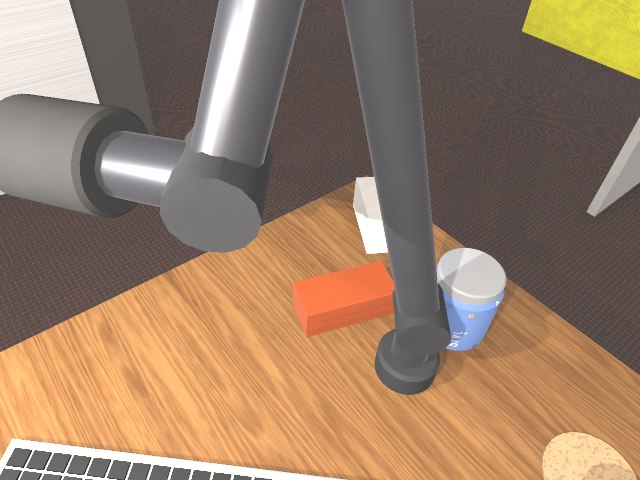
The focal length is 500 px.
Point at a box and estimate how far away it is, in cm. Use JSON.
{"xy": [343, 298], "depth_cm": 57.8}
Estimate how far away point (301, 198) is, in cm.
182.3
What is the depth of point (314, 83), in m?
2.453
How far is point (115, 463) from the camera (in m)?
0.461
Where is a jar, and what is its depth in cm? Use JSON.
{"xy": [470, 294], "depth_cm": 51.6}
